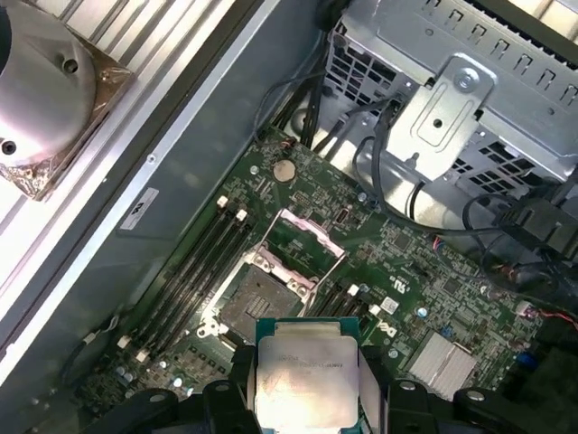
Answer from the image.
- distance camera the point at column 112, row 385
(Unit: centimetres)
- approx. 31.7 centimetres
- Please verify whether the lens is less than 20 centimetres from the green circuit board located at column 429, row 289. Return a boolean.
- false
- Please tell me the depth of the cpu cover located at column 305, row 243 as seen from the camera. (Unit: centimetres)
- approx. 32.2 centimetres
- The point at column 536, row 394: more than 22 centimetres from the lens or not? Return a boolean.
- true
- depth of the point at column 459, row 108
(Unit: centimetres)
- approx. 24.5 centimetres
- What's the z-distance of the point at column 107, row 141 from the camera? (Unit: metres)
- approx. 0.354 metres
